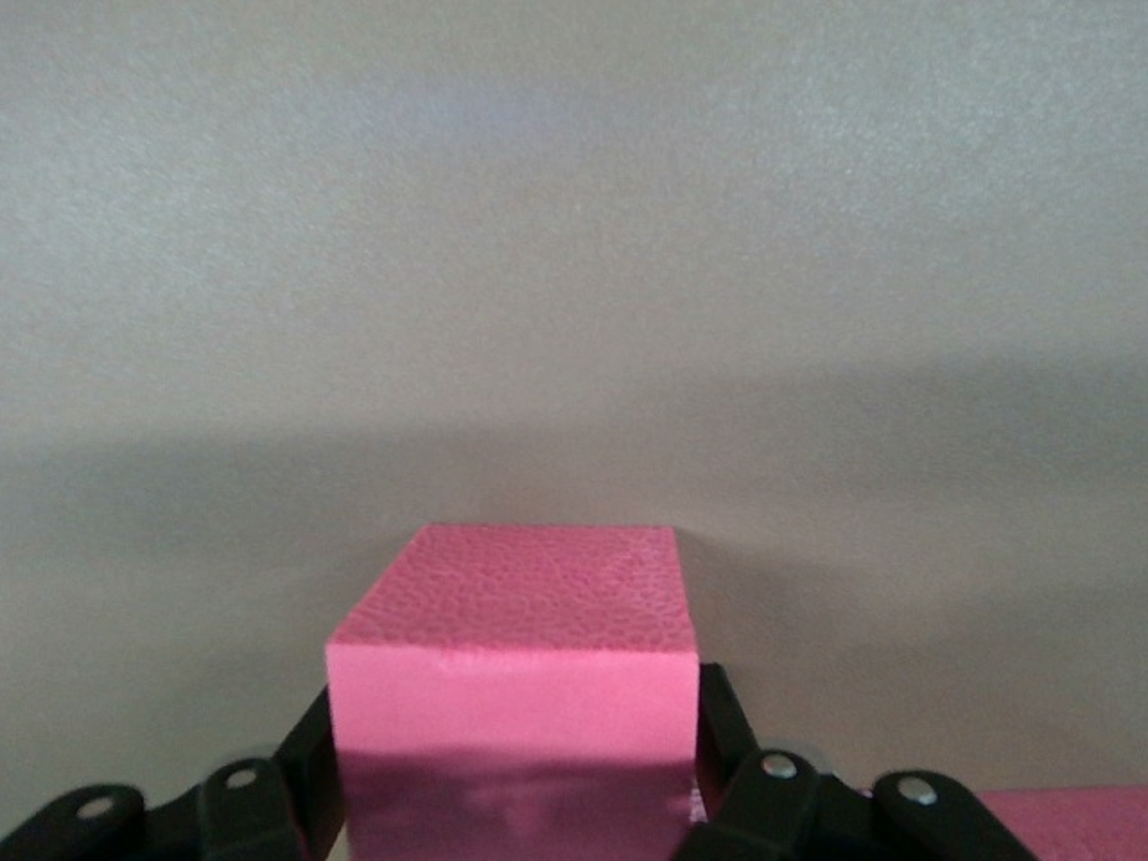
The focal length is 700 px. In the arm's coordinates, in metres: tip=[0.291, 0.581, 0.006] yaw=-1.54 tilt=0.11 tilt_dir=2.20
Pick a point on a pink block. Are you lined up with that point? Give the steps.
Pink block: pixel (512, 673)
Going straight down, the gripper lands at: (532, 685)
Error right in the image ≈ 0.004 m
Error up in the image ≈ 0.030 m
Image right, in the arm's axes = (cos(yaw), sin(yaw)) = (cos(-1.54), sin(-1.54)) = (0.031, -1.000)
Image up, in the arm's axes = (-sin(yaw), cos(yaw)) = (1.000, 0.031)
Move = error right × image right + error up × image up = 0.004 × (0.031, -1.000) + 0.030 × (1.000, 0.031) = (0.030, -0.003) m
Target = tip + move = (0.291, 0.581) + (0.030, -0.003) = (0.321, 0.578) m
Distance to move = √(0.030² + (-0.003)²) = 0.030 m
Lined up (within 0.02 m)? 0.030 ≥ 0.02, so no
